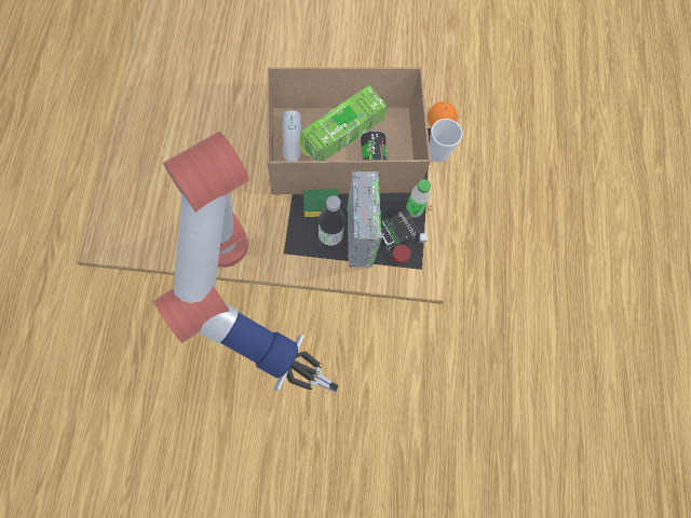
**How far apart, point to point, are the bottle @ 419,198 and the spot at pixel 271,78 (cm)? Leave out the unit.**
48

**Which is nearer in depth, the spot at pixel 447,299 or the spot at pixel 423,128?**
spot at pixel 423,128

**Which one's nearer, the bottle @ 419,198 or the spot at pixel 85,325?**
bottle @ 419,198

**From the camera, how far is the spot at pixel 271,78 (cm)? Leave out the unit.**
142

